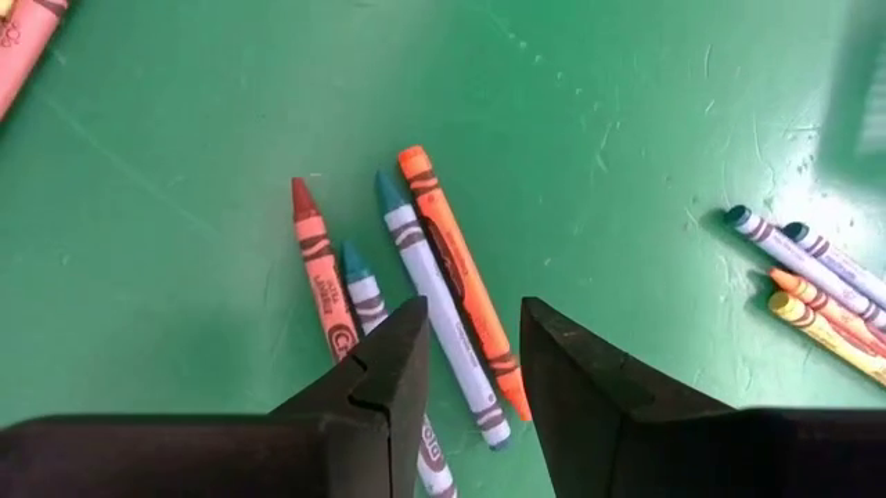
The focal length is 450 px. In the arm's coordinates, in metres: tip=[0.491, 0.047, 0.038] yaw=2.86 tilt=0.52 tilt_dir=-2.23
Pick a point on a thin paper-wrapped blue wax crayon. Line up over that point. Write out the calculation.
Thin paper-wrapped blue wax crayon: pixel (440, 321)
Spot straight below the gripper: (455, 317)
Error right in the image ≈ -0.005 m
Error up in the image ≈ -0.001 m
Image right, in the arm's axes = (cos(yaw), sin(yaw)) = (cos(2.86), sin(2.86)) = (-0.961, 0.278)
Image up, in the arm's axes = (-sin(yaw), cos(yaw)) = (-0.278, -0.961)
Move = error right × image right + error up × image up = -0.005 × (-0.961, 0.278) + (-0.001) × (-0.278, -0.961) = (0.005, 0.000) m
Target = tip + move = (0.491, 0.047) + (0.005, 0.000) = (0.496, 0.047) m
Distance to move = √(0.005² + 0.000²) = 0.005 m
Lined up already (within 0.02 m)? 0.005 < 0.02, so yes
